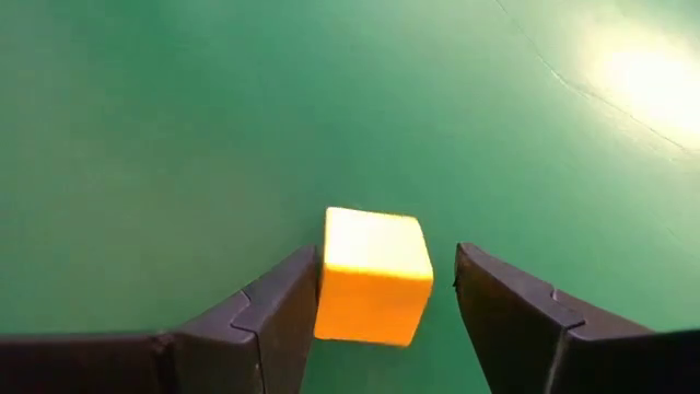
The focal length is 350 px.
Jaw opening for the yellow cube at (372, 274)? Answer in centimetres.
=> ~2.9 cm
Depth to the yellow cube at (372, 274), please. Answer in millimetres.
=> ~90 mm
